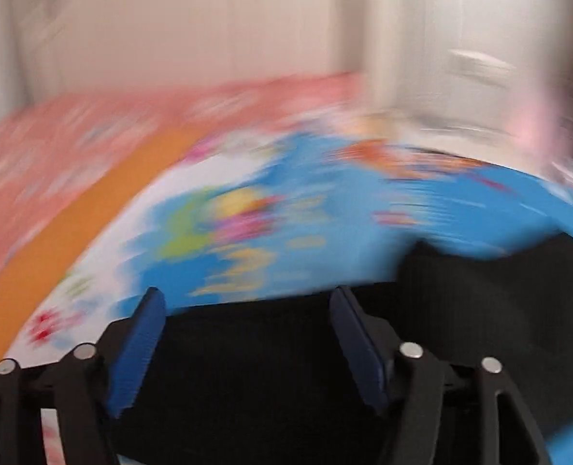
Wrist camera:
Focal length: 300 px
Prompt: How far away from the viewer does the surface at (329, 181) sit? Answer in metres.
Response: It's about 0.453 m away.

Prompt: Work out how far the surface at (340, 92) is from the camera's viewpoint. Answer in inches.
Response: 27.8 in, roughly.

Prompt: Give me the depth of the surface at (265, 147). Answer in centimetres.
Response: 55.2 cm from the camera.

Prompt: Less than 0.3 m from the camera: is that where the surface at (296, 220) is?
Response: Nope

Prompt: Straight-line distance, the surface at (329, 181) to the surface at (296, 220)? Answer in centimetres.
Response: Roughly 10.7 cm.

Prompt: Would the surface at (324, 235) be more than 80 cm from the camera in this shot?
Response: Nope

